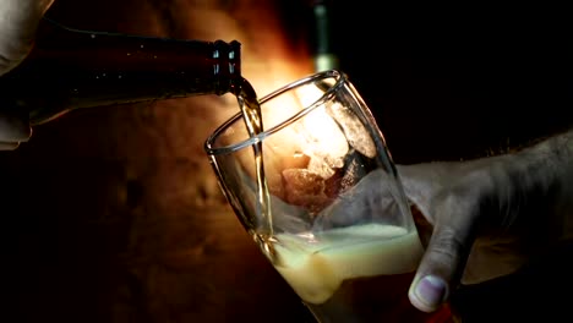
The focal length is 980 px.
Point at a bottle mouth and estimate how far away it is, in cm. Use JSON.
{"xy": [227, 65], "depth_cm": 53.9}
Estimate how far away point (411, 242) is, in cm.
50.1
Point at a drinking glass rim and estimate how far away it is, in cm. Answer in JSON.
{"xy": [282, 124], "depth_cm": 46.5}
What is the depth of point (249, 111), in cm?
51.1
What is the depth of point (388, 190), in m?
0.499
